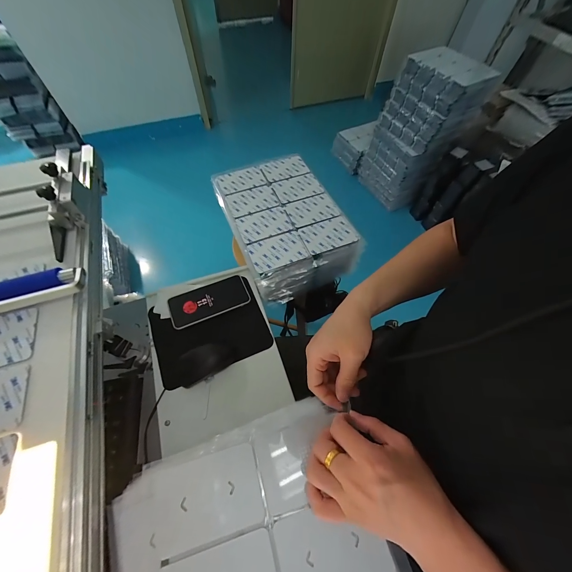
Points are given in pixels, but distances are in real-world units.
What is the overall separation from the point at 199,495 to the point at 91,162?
65.1 cm

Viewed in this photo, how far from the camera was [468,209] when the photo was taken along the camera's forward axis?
0.36m

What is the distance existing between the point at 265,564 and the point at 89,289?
1.388 feet

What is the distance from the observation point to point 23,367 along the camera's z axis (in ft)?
1.09

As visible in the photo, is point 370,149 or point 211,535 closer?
point 211,535

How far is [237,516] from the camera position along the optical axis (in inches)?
11.16

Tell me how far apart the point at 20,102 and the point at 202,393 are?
2.52m

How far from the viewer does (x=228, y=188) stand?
0.65 m

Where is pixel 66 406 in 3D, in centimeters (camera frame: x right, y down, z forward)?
(-26.6, 14.6, 31.1)

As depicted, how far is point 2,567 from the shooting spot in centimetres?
24.1

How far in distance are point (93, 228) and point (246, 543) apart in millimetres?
525

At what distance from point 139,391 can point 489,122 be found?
181.6 cm

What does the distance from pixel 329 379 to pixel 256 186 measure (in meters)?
0.50

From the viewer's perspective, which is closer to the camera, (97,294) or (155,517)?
(155,517)

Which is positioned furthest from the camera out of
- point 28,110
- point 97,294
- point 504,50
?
point 28,110

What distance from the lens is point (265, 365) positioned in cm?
49.8

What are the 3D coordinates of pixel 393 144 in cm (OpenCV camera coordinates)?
(57.0, -75.3, 136.3)

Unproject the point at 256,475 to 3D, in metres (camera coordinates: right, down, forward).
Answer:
(-0.035, 0.225, 0.305)

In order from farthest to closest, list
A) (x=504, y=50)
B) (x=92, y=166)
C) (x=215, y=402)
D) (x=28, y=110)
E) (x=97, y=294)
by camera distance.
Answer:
1. (x=28, y=110)
2. (x=504, y=50)
3. (x=92, y=166)
4. (x=215, y=402)
5. (x=97, y=294)

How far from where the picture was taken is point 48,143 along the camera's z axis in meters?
1.98

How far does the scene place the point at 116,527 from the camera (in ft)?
0.93

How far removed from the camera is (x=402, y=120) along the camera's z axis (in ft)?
4.13

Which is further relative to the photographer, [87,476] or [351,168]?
[351,168]
